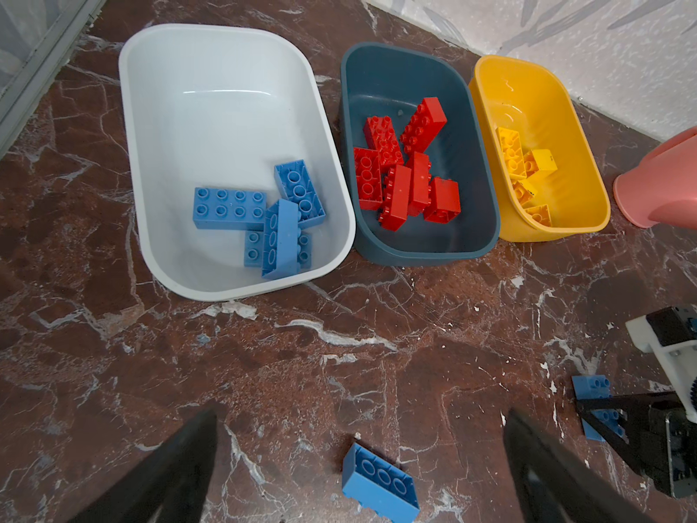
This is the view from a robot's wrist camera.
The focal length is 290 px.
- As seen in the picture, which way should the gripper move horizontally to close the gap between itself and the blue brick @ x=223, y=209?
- left
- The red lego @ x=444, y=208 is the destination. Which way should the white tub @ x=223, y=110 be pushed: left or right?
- right
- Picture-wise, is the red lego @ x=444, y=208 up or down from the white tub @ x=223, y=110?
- down
